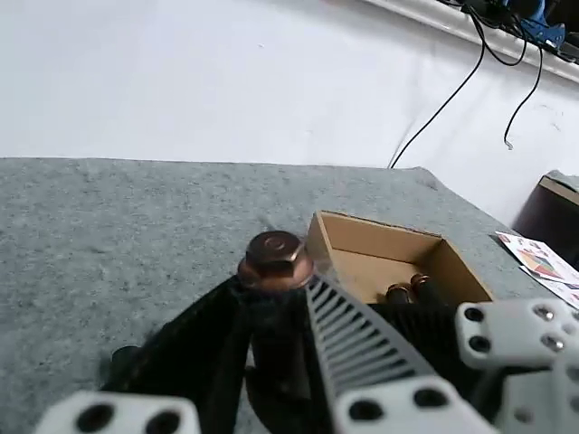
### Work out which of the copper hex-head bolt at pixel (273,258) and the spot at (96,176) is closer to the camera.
The copper hex-head bolt at pixel (273,258)

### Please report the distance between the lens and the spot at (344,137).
63.0 cm

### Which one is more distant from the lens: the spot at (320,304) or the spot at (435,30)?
The spot at (435,30)

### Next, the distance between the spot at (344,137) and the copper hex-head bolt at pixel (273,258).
54.6 cm

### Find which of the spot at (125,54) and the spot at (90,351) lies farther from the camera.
The spot at (125,54)

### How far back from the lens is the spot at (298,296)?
11.1 cm

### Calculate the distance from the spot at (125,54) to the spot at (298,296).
38.8 cm

